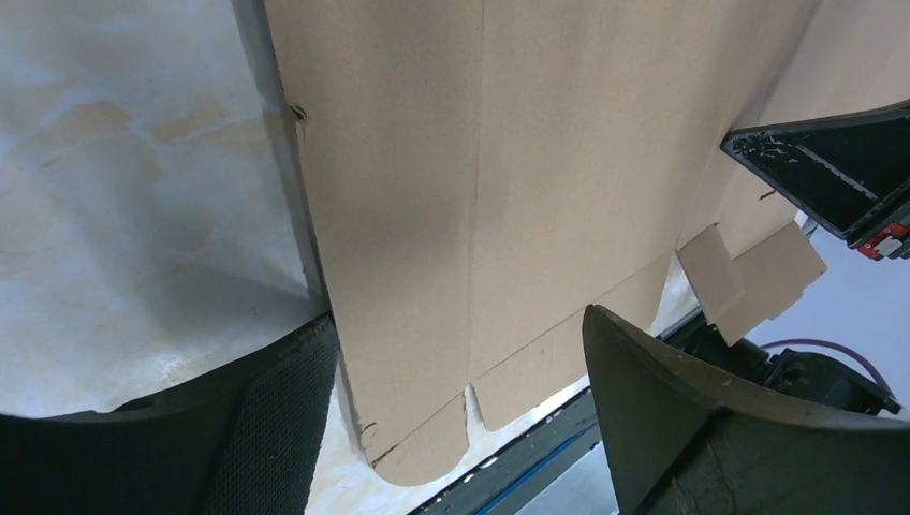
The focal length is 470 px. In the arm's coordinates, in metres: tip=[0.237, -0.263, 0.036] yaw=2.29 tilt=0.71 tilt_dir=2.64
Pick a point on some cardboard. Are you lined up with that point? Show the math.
Cardboard: pixel (513, 129)
Spot straight below the gripper: (415, 276)
Gap right in the picture ≈ 0.043 m
Gap up in the picture ≈ 0.045 m
Picture right, in the arm's axes = (cos(yaw), sin(yaw)) = (cos(2.29), sin(2.29)) = (-0.659, 0.752)
Picture up, in the arm's axes = (-sin(yaw), cos(yaw)) = (-0.752, -0.659)
Move = gap right × picture right + gap up × picture up = 0.043 × (-0.659, 0.752) + 0.045 × (-0.752, -0.659) = (-0.062, 0.003) m
Goal = tip + move = (0.237, -0.263) + (-0.062, 0.003) = (0.175, -0.260) m
Distance to move = √((-0.062)² + 0.003²) = 0.062 m
Lined up (within 0.02 m)? 0.062 ≥ 0.02, so no
